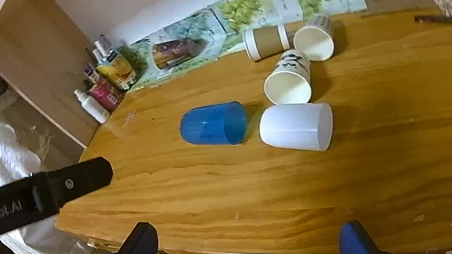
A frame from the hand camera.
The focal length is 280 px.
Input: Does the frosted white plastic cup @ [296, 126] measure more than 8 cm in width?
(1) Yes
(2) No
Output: 2
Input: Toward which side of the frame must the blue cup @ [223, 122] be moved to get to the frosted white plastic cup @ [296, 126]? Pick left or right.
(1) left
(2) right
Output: 2
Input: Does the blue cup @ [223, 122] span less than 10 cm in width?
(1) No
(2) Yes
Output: 2
